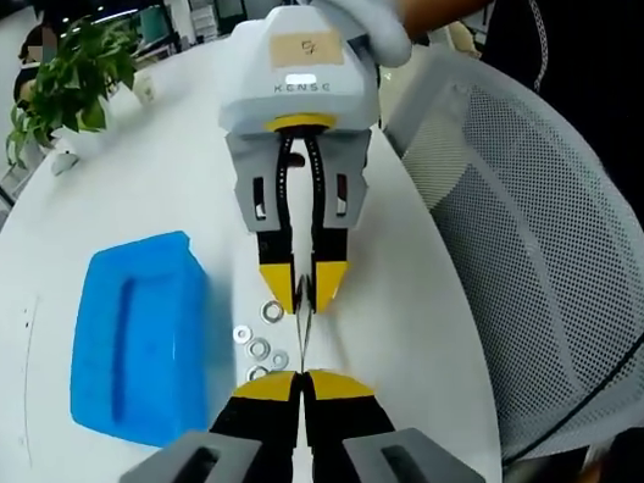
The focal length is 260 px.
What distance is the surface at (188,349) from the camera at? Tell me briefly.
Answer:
0.158 metres from the camera.
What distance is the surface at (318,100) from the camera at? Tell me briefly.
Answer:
0.080 metres from the camera.
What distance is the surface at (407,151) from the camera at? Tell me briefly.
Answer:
0.345 metres from the camera.
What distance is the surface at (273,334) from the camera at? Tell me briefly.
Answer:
0.193 metres from the camera.
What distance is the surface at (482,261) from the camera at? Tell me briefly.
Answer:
0.251 metres from the camera.
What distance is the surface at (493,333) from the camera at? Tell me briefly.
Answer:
0.216 metres from the camera.
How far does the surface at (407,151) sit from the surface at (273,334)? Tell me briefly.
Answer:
Estimated: 0.303 metres.
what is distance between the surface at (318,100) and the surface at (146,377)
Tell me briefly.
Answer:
Best guess: 0.241 metres.
